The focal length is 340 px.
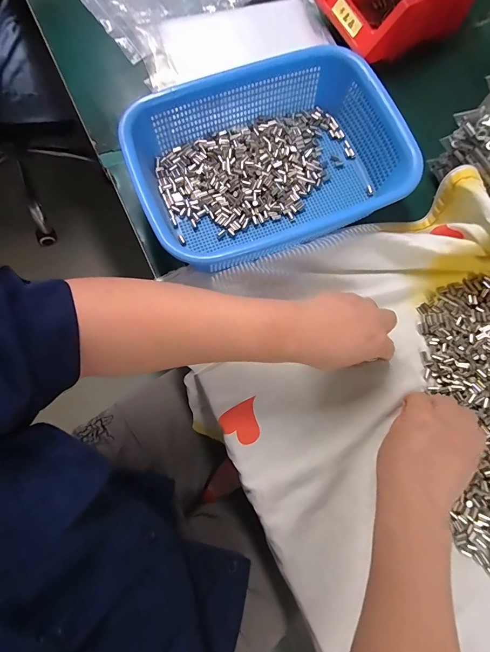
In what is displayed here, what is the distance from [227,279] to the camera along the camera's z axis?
38.2cm

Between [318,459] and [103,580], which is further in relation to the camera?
[318,459]

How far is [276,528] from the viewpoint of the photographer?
337mm

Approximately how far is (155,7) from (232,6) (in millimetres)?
113

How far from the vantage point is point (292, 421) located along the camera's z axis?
14.06 inches

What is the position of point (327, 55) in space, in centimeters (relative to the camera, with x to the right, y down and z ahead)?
(9.3, -30.5, 37.9)

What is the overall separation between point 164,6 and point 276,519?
2.265 ft

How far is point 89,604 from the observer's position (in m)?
0.217

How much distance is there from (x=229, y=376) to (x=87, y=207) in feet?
4.215

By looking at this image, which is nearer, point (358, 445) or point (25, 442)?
point (25, 442)

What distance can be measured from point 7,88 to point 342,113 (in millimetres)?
768

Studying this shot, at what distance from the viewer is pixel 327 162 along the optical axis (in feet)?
1.397

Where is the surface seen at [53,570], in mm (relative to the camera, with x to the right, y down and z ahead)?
(-113, 144, 199)

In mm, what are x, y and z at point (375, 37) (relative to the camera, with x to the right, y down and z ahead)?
(161, -356, 416)

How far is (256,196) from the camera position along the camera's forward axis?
401 millimetres

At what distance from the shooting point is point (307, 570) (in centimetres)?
33.0

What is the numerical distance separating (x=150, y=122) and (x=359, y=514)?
0.472 metres

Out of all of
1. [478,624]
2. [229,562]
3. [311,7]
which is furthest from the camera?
[311,7]

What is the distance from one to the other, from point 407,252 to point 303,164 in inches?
6.64

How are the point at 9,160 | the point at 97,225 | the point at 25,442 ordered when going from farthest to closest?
the point at 97,225
the point at 9,160
the point at 25,442

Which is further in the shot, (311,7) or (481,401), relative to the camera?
(311,7)

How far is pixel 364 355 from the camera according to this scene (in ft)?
0.989

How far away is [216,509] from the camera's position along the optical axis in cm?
52.8
